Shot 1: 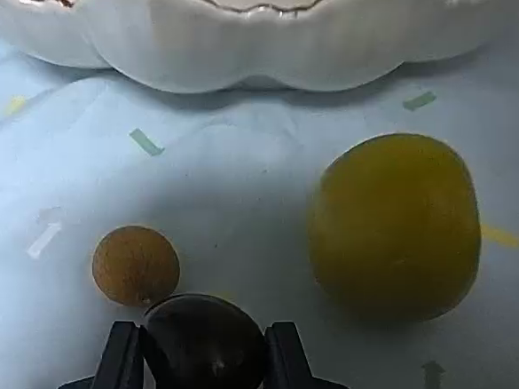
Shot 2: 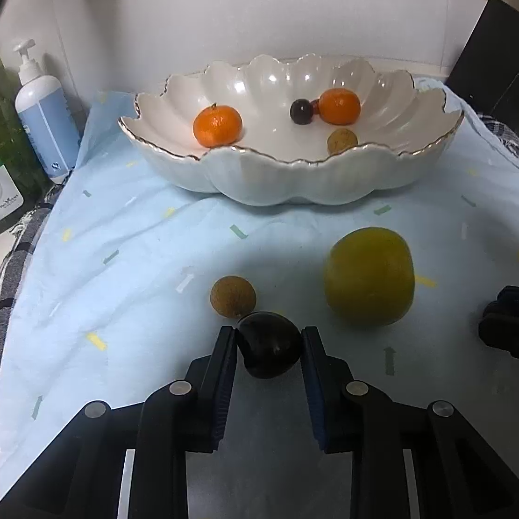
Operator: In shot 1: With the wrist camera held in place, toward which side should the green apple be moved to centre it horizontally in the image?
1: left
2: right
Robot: 1: left
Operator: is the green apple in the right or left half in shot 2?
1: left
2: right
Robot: 2: right
